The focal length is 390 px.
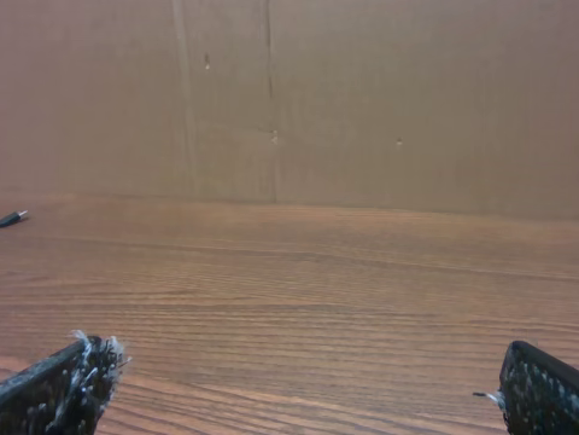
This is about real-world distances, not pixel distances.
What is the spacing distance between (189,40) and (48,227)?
0.355m

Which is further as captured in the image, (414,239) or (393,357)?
(414,239)

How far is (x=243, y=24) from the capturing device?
1.841ft

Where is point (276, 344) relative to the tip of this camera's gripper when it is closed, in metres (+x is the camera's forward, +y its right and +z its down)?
(0.264, -0.016, 0.082)

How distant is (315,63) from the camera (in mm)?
558

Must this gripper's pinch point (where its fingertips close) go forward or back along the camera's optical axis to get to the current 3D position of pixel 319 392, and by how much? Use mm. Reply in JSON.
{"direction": "forward", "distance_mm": 214}

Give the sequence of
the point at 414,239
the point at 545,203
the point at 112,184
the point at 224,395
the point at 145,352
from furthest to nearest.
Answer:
1. the point at 112,184
2. the point at 545,203
3. the point at 414,239
4. the point at 145,352
5. the point at 224,395

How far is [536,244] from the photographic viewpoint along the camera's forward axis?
1.607 ft

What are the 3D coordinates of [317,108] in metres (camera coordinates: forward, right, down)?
(0.583, 0.043, -0.163)

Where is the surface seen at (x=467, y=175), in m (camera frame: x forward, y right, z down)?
(0.569, 0.266, -0.062)

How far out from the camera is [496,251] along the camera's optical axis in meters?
0.478

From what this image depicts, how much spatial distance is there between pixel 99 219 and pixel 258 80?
331mm

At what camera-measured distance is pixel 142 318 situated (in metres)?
0.406

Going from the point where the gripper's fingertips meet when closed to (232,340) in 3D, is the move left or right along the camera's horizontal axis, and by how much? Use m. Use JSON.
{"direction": "left", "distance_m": 0.058}

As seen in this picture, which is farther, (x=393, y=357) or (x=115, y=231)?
(x=115, y=231)

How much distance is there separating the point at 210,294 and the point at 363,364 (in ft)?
0.613

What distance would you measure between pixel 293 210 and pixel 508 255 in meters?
0.313

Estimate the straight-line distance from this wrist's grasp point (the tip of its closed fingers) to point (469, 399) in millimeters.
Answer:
260

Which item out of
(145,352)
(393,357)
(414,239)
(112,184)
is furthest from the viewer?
(112,184)

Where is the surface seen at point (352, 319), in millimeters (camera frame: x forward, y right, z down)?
(383, 63, 100)

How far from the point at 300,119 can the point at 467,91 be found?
0.787ft

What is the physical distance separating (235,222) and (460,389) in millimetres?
387

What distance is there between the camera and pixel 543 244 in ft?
1.603

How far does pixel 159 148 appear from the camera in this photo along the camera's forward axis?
2.208 ft

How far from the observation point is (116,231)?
0.591 m

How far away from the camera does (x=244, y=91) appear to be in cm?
60.0

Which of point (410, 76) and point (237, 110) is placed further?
point (237, 110)
